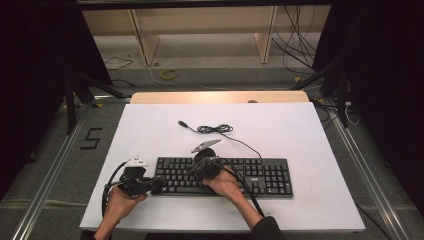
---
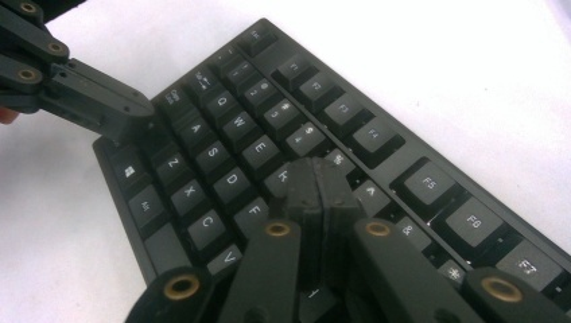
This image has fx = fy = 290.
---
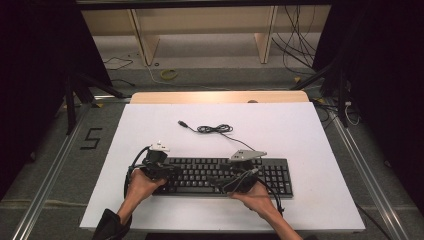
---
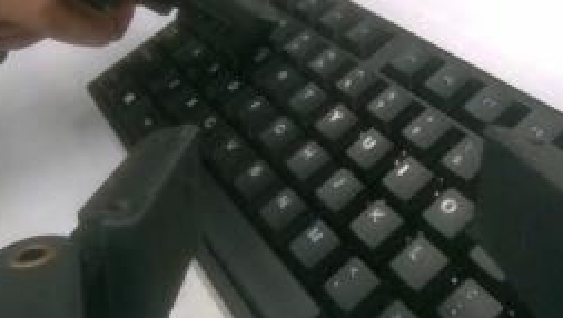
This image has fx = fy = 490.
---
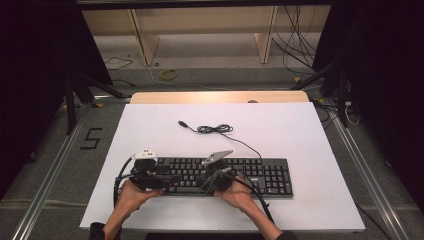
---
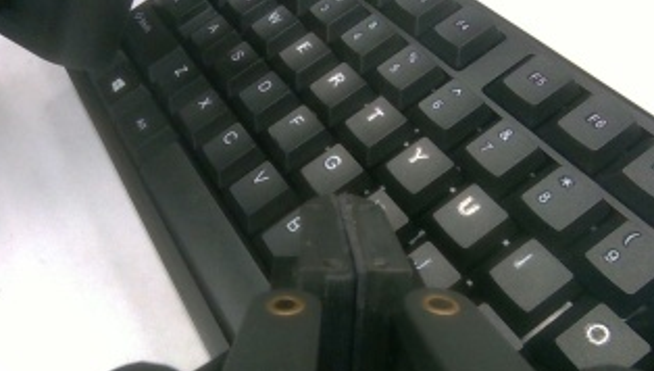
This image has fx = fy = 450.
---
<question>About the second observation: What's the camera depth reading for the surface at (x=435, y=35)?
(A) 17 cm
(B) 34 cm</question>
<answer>A</answer>
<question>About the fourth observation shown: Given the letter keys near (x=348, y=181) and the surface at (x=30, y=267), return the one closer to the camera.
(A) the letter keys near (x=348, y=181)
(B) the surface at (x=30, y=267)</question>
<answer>B</answer>
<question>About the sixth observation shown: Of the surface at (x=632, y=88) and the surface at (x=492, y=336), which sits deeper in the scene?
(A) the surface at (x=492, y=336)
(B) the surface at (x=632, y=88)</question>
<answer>B</answer>
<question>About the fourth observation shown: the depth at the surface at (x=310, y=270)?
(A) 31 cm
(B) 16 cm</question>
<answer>B</answer>
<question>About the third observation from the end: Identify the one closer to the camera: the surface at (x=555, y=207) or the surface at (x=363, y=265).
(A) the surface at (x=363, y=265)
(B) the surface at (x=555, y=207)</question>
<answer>B</answer>
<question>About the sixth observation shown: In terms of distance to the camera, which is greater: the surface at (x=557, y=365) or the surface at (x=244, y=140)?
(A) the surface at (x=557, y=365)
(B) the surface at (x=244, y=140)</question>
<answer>B</answer>
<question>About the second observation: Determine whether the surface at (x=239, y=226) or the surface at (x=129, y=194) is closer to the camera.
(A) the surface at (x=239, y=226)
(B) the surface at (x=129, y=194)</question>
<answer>A</answer>
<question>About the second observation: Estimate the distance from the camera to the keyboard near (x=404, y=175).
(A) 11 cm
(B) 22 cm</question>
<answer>A</answer>
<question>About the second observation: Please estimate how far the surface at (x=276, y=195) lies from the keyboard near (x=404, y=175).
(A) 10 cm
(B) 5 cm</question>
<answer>B</answer>
